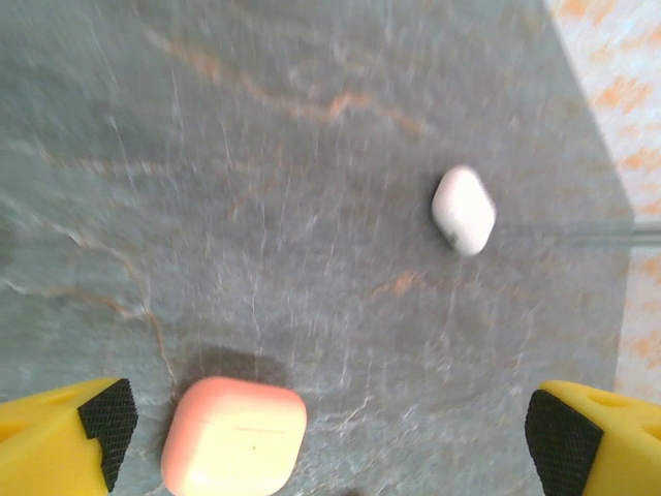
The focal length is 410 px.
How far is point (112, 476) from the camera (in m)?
0.086
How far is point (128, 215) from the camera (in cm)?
14.7
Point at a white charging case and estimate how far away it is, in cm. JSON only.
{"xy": [464, 210], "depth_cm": 26.7}
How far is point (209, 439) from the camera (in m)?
0.147
